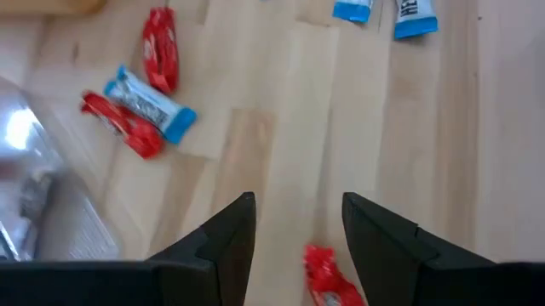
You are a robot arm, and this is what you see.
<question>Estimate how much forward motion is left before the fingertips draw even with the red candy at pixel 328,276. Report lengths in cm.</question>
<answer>It's 5.8 cm.</answer>
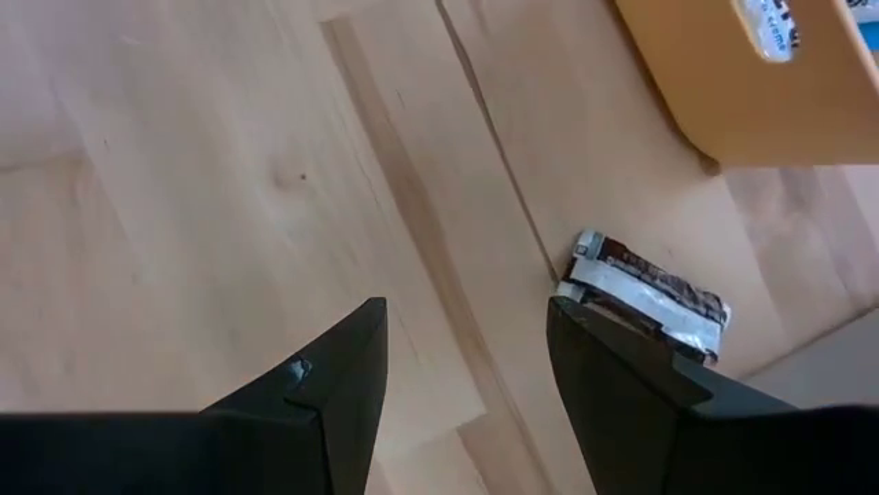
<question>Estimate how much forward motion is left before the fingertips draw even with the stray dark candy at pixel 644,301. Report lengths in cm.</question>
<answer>It's 5.1 cm.</answer>
